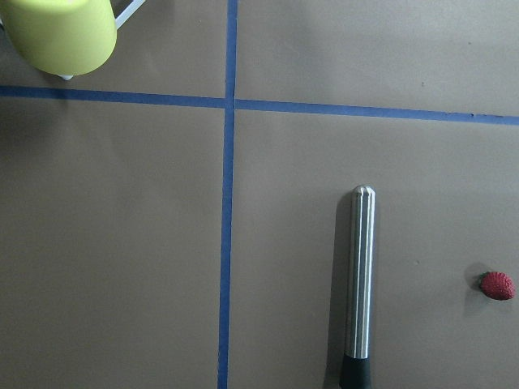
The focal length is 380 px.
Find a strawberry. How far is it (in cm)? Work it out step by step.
Position in the image: (497, 285)
Edge pixels: (497, 271), (497, 299)
Size in the image = 299 − 271 = 28 px
True size ≈ 2.9 cm
Depth = focal length × true size / size in the image = 380 × 2.9 / 28 = 39.4 cm
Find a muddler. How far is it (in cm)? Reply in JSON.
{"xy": [360, 284], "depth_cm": 37.9}
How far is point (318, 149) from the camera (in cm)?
38.7
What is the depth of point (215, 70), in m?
0.371
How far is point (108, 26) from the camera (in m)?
0.257
